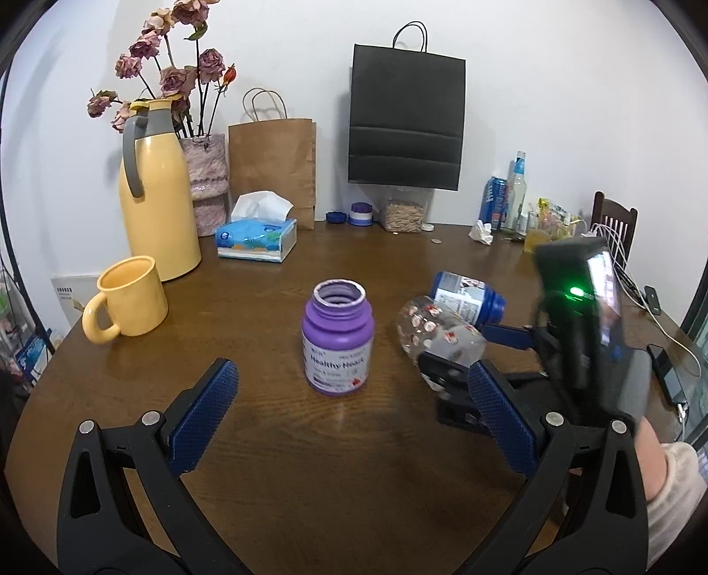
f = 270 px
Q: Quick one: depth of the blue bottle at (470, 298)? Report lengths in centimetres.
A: 30.6
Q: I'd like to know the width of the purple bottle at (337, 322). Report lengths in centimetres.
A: 5.7
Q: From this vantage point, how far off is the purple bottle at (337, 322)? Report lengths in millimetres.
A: 206
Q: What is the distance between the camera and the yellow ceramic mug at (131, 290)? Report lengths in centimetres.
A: 25.1
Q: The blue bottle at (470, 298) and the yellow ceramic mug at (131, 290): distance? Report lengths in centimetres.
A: 41.3
